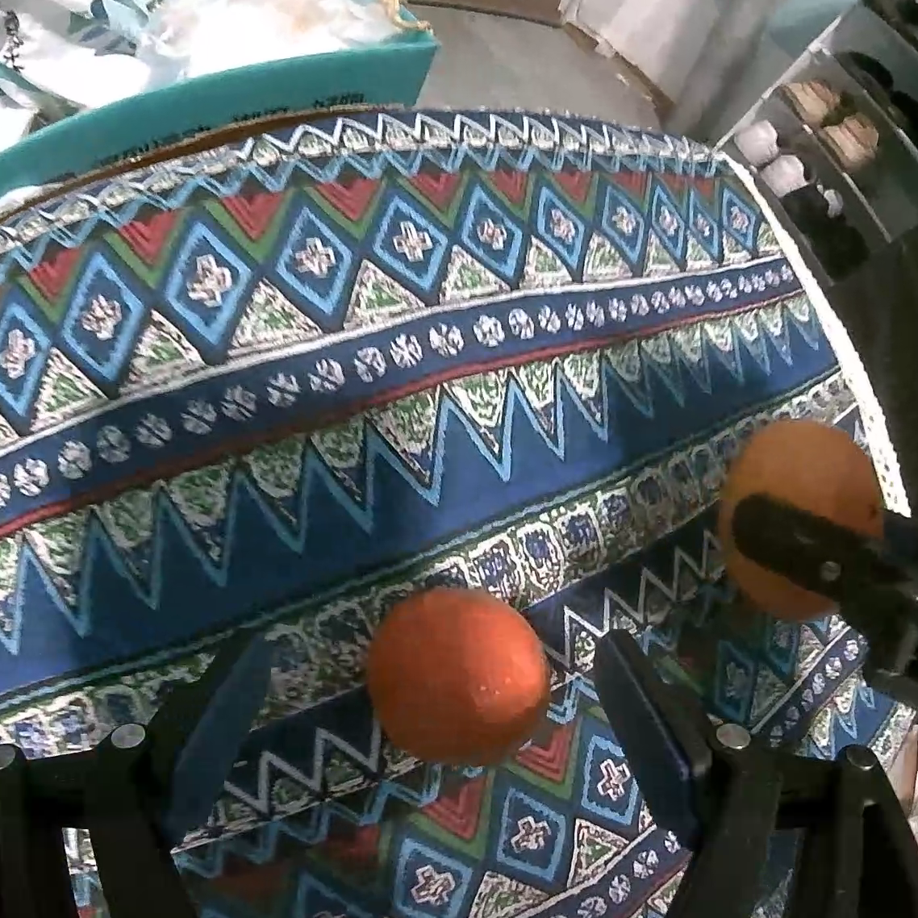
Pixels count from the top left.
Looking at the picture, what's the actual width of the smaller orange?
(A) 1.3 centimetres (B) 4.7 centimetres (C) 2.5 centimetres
B
